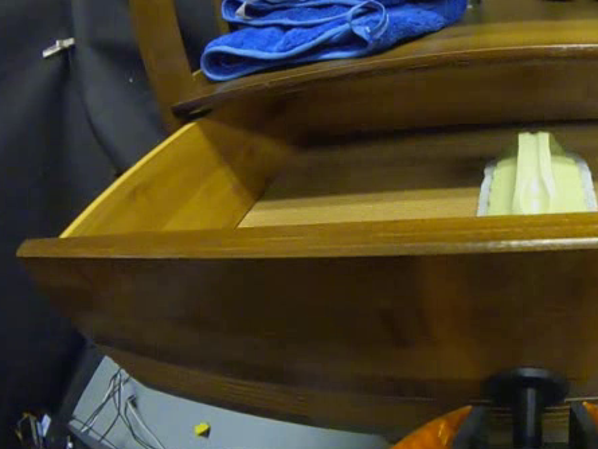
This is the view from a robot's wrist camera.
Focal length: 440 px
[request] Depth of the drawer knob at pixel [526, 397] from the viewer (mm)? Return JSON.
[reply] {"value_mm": 105}
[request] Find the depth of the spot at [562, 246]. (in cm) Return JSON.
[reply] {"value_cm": 8.5}
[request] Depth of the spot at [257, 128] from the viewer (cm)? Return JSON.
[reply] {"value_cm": 40.3}
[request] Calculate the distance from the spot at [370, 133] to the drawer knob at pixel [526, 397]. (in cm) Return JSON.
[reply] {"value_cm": 36.3}
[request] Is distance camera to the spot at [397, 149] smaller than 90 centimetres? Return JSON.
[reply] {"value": true}
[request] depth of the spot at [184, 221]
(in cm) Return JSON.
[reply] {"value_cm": 32.6}
